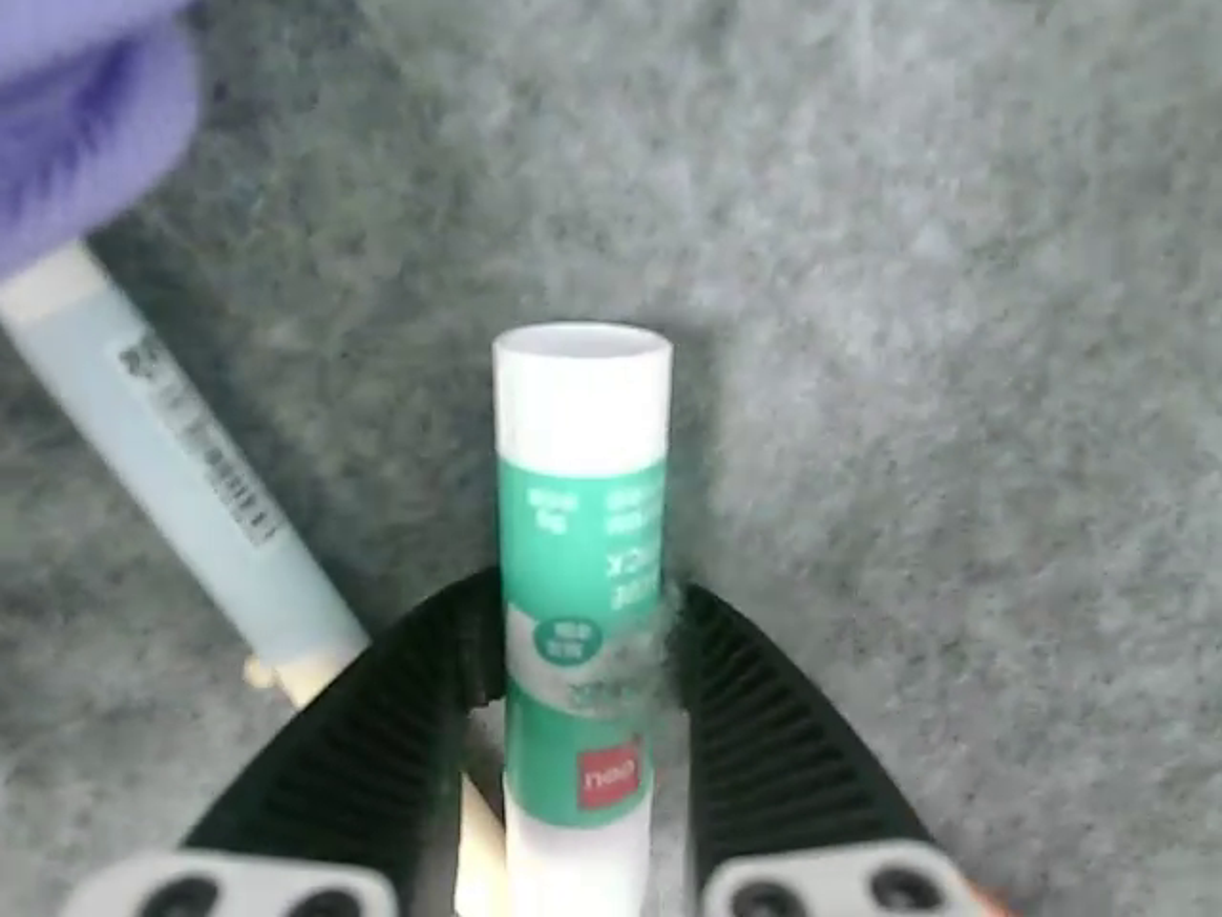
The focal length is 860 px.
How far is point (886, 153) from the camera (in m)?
0.10
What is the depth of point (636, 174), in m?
0.10
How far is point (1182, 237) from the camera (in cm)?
10.9
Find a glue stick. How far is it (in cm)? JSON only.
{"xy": [583, 386], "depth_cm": 8.7}
